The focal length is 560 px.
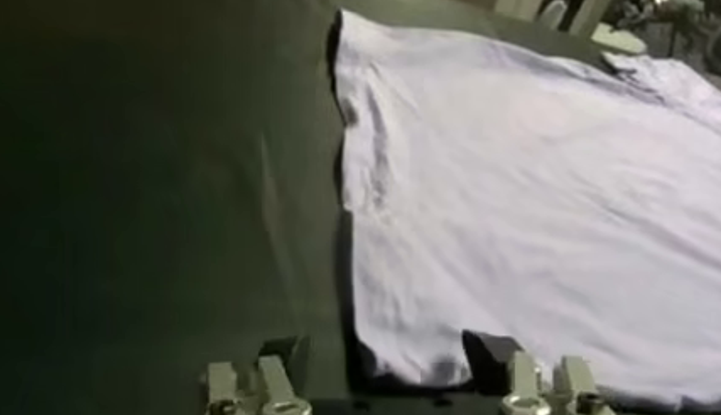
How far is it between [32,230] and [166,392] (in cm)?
10.1

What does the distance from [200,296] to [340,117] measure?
0.187m

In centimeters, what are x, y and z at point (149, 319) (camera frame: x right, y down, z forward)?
(-8.7, 4.6, 22.8)

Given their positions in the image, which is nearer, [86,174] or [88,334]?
[88,334]

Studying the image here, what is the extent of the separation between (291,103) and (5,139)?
172 mm

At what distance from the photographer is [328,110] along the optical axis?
39.1 cm

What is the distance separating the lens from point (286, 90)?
39.7cm

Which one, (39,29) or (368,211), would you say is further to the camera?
(39,29)

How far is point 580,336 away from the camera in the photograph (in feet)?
0.931

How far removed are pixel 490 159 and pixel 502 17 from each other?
33.4 centimetres

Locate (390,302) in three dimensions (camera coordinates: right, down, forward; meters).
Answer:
(0.015, 0.046, 0.267)

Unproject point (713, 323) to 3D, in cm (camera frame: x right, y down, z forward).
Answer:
(20.9, 6.8, 32.2)

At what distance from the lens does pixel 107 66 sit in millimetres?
358

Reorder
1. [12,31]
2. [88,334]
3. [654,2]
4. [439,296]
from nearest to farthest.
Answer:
[88,334] < [439,296] < [12,31] < [654,2]

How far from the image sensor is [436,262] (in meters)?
0.298

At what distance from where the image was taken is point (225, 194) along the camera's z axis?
0.975ft

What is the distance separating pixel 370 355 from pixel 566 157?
261mm

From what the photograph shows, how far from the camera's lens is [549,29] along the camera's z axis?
0.674 m

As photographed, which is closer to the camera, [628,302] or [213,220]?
[213,220]

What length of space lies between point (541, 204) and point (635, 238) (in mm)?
67

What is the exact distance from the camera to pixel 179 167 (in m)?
0.304

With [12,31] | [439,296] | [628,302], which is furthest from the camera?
[12,31]

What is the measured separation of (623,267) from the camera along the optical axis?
1.111 ft
